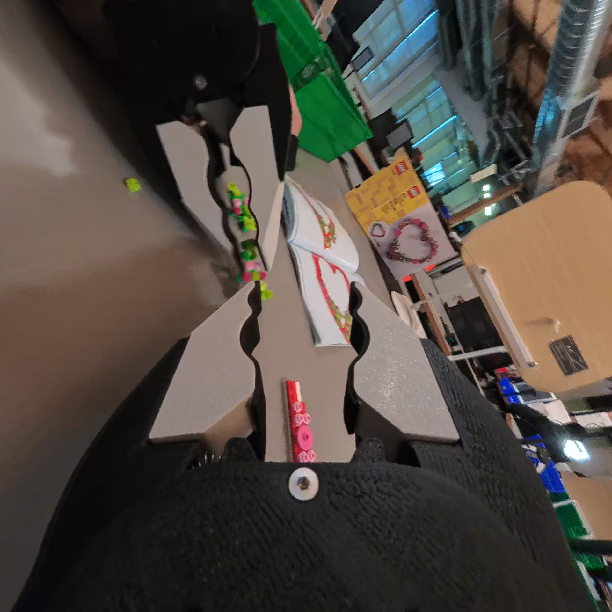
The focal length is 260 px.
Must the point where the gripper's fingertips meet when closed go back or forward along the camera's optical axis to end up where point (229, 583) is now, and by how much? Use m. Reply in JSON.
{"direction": "back", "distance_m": 0.114}

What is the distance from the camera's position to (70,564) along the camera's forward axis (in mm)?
44

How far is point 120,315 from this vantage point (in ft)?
0.425

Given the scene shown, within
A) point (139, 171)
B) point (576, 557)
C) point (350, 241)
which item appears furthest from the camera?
point (576, 557)

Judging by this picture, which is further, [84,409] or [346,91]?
[346,91]

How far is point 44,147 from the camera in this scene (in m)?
0.132

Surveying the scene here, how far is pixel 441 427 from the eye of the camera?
0.064 m

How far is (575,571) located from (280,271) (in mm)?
241

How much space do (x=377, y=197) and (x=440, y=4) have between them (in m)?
7.565

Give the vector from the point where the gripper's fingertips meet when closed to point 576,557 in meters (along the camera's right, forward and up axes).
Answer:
(1.463, 1.234, -1.370)

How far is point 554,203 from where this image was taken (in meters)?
0.451

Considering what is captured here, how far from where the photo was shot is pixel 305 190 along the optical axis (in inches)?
15.80

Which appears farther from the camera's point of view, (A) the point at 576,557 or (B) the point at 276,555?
(A) the point at 576,557

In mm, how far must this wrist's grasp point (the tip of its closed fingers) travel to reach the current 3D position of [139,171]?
137

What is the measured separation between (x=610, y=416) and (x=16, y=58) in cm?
700.3

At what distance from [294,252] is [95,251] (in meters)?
0.181

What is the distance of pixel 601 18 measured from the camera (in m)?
2.271

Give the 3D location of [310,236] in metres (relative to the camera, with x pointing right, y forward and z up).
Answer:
(0.005, 0.313, 0.084)

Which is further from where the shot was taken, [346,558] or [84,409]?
[84,409]

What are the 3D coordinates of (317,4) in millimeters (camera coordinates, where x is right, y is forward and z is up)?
(189, 4284, 5029)

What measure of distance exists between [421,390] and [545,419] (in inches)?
148.84

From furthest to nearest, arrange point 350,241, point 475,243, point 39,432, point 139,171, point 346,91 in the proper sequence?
1. point 346,91
2. point 475,243
3. point 350,241
4. point 139,171
5. point 39,432

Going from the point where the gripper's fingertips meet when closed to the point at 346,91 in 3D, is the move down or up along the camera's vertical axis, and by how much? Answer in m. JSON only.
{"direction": "up", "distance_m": 0.434}

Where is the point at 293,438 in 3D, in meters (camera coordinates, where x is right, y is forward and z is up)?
(-0.009, 0.178, -0.092)

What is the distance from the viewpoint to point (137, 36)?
0.422ft

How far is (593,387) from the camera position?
4.747 meters

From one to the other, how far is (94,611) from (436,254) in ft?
2.181
